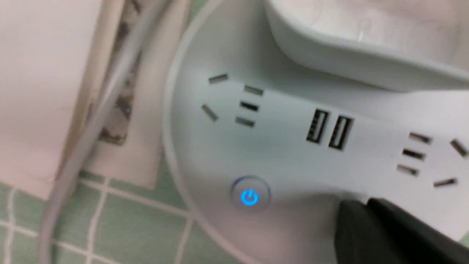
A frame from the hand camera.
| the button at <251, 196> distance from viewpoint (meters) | 0.133 |
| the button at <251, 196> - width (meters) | 0.016 |
